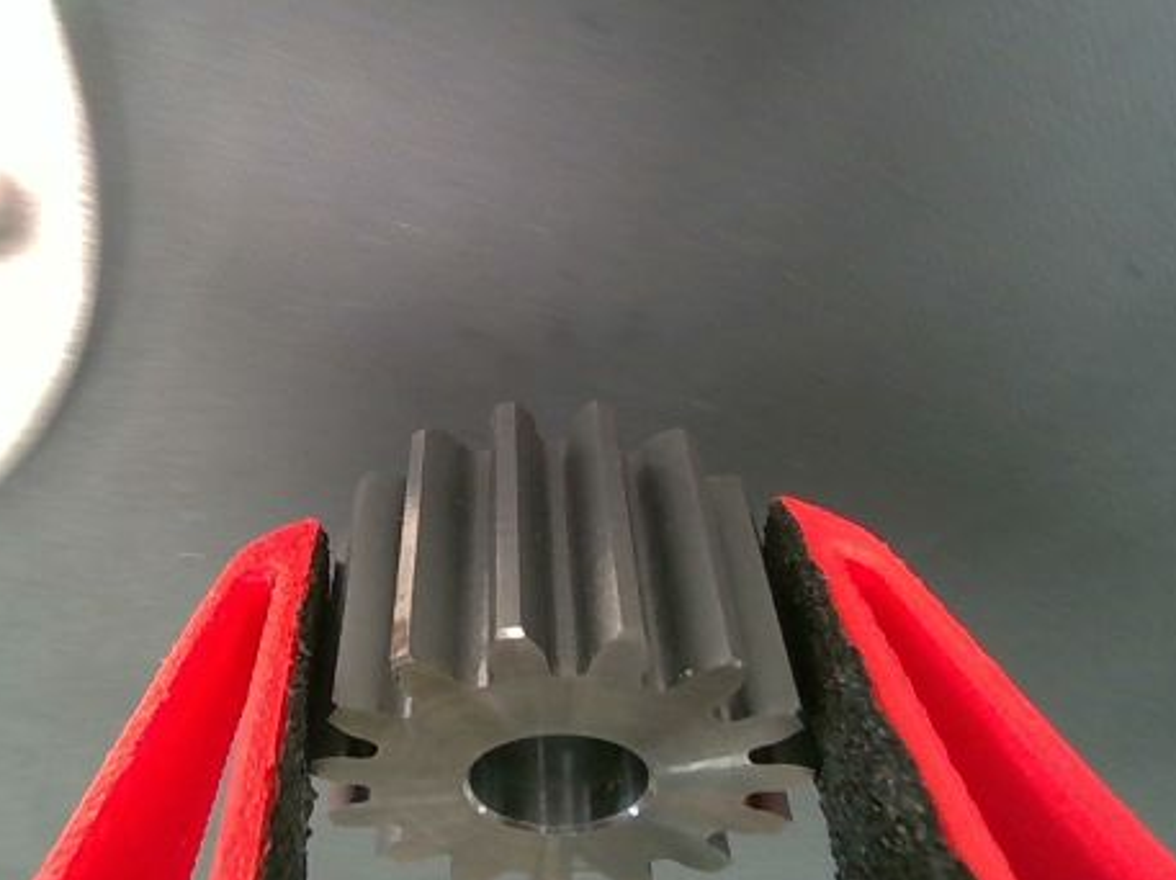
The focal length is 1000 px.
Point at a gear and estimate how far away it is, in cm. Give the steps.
Position in the image: (564, 690)
Edge pixels: (342, 617), (790, 683)
Size in pixels = √((790 − 342)² + (683 − 617)²) = 453 px
Actual size ≈ 3.6 cm
Depth = focal length × actual size / size in pixels = 1000 × 3.6 / 453 = 7.9 cm
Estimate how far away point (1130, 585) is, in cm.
14.0
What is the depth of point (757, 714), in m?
0.077
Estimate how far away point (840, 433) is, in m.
0.129
